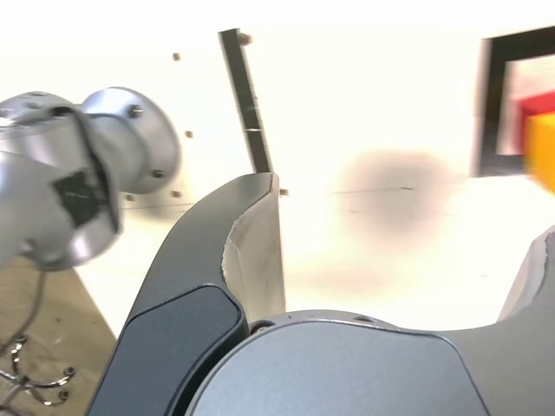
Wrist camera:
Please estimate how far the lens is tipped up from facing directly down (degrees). 33
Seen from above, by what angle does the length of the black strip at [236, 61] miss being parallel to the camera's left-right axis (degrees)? 78
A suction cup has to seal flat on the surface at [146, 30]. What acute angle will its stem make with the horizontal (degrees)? 90
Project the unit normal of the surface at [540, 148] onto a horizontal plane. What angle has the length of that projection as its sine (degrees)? 83
